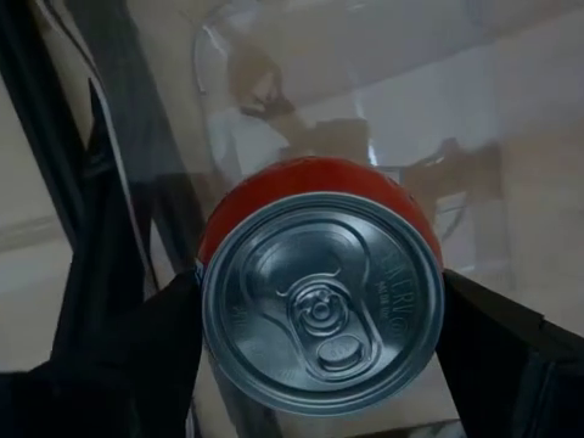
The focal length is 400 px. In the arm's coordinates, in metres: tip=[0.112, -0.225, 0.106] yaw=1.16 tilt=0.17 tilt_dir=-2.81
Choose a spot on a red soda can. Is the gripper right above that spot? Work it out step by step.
Red soda can: at (321, 304)
Where the gripper would land: (305, 291)
Gap right in the image ≈ 0.004 m
Gap up in the image ≈ 0.004 m
Image right, in the arm's axes = (cos(yaw), sin(yaw)) = (cos(1.16), sin(1.16)) = (0.399, 0.917)
Image up, in the arm's axes = (-sin(yaw), cos(yaw)) = (-0.917, 0.399)
Move = gap right × image right + gap up × image up = 0.004 × (0.399, 0.917) + 0.004 × (-0.917, 0.399) = (-0.002, 0.005) m
Target = tip + move = (0.112, -0.225) + (-0.002, 0.005) = (0.110, -0.220) m
Length of the move = √((-0.002)² + 0.005²) = 0.005 m
Lined up (within 0.02 m)? 0.005 < 0.02, so yes
